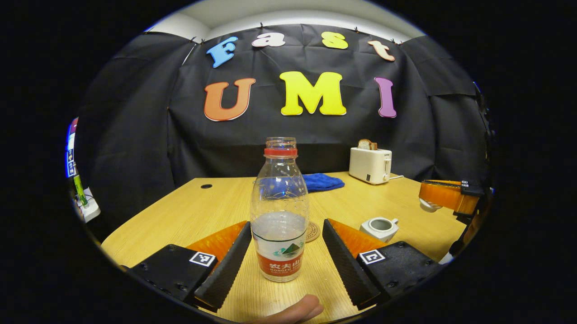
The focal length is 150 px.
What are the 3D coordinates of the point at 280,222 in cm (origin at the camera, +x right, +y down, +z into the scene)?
(-0.7, 5.9, 11.5)

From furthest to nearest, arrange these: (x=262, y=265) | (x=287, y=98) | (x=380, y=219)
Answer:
(x=287, y=98) → (x=380, y=219) → (x=262, y=265)

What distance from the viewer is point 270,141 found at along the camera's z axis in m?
0.126

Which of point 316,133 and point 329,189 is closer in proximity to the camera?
point 329,189

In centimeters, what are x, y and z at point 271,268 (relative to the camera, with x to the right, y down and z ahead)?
(-1.9, 13.8, 12.1)

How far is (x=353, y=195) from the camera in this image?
424 mm

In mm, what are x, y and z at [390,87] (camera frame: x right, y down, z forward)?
(630, -531, 617)

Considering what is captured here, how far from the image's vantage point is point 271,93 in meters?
0.643

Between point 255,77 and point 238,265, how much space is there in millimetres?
836

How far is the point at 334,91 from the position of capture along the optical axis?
642 mm

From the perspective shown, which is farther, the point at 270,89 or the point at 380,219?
the point at 270,89

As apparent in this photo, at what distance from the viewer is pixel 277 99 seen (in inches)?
25.40

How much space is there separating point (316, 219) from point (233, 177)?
0.524m

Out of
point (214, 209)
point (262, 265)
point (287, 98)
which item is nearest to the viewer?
point (262, 265)

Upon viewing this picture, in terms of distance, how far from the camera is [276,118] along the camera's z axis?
651mm

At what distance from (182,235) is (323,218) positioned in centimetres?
31.7

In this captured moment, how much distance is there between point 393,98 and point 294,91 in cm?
61.9

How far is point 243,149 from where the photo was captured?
0.662m

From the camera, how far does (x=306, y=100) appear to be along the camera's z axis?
642 millimetres

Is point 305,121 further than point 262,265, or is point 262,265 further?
point 305,121

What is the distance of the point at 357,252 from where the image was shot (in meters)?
0.079

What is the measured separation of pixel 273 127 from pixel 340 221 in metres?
0.532

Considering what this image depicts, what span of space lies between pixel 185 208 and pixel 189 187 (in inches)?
9.25
